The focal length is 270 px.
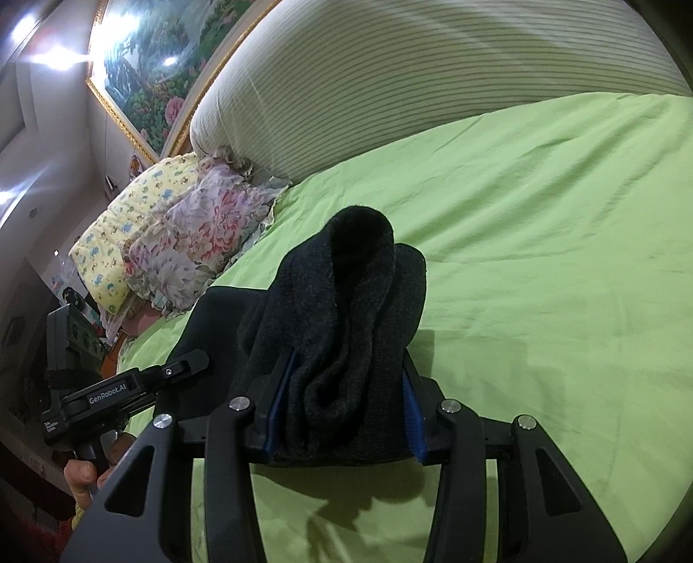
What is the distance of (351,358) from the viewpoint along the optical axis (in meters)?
0.096

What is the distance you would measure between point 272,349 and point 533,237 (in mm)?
200

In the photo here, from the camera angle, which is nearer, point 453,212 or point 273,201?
point 453,212

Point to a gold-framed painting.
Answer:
(164,56)

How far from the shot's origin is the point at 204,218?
0.499 meters

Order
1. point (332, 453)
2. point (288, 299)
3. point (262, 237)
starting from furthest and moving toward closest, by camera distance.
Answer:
1. point (262, 237)
2. point (288, 299)
3. point (332, 453)

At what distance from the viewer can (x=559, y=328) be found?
4.80 inches

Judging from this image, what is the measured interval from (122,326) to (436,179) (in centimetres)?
74.7

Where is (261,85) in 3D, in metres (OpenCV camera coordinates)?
(-0.145, -0.347, 0.341)

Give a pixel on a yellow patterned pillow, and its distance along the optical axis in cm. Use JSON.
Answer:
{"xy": [125, 230], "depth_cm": 47.4}

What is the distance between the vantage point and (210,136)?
1.574 ft

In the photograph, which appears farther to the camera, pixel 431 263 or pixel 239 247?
pixel 239 247

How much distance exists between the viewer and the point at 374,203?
313mm

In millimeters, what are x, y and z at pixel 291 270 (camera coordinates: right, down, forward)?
(-23, -8, 112)

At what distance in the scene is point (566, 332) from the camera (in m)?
0.117

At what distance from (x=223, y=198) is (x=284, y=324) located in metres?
0.504

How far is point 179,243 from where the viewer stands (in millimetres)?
491

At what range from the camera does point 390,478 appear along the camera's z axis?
131mm

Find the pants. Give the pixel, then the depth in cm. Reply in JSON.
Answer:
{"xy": [346, 312], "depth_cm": 10.4}

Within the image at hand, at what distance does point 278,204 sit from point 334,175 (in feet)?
0.503
